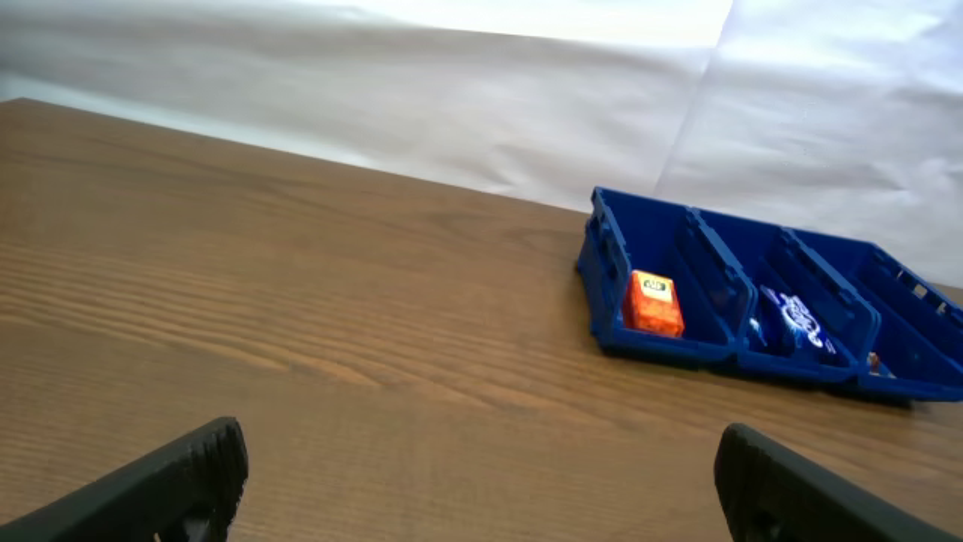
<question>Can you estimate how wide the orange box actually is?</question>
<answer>43 millimeters.</answer>
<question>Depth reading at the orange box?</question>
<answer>378 millimeters.</answer>
